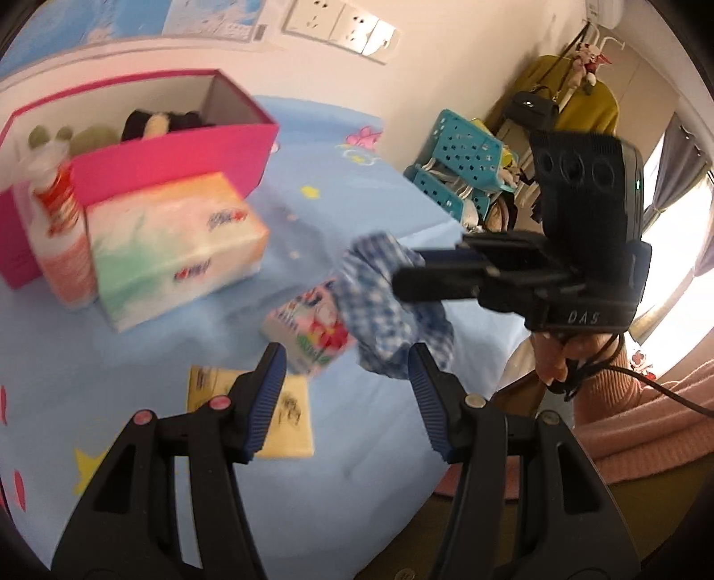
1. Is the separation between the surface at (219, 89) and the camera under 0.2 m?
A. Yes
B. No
B.
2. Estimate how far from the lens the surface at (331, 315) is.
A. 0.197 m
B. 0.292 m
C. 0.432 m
A.
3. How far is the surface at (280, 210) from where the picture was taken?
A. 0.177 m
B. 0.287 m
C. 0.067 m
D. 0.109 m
B.
